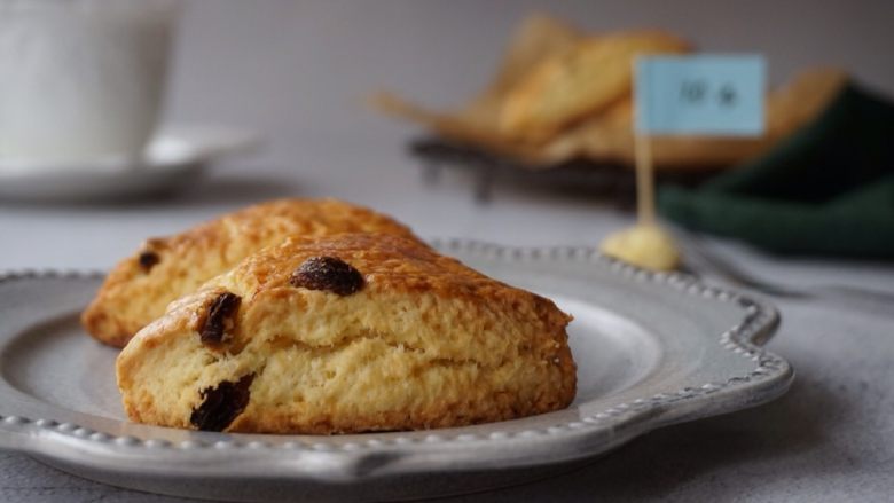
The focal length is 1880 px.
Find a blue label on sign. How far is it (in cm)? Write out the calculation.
Position in the image: (700, 95)
Opposite edges: (635, 95), (762, 94)
Span in pixels = sqrt((762 - 635)^2 + (95 - 94)^2) = 127 px
Physical span ≈ 3.8 cm
Depth = focal length * physical span / span in pixels = 1880 * 3.8 / 127 = 56.3 cm
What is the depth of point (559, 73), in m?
0.671
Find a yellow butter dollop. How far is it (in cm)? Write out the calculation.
Position in the image: (643, 248)
Opposite edges: (603, 241), (679, 253)
Span in pixels = sqrt((679 - 603)^2 + (253 - 241)^2) = 77 px
Physical span ≈ 2.2 cm
Depth = focal length * physical span / span in pixels = 1880 * 2.2 / 77 = 53.7 cm
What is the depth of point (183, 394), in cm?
35.9
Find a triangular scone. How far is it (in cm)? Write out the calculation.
Position in the image: (349, 344)
Opposite edges: (118, 358), (565, 337)
Span in pixels = sqrt((565 - 118)^2 + (358 - 337)^2) = 447 px
Physical span ≈ 8.6 cm
Depth = focal length * physical span / span in pixels = 1880 * 8.6 / 447 = 36.2 cm
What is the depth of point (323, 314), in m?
0.362
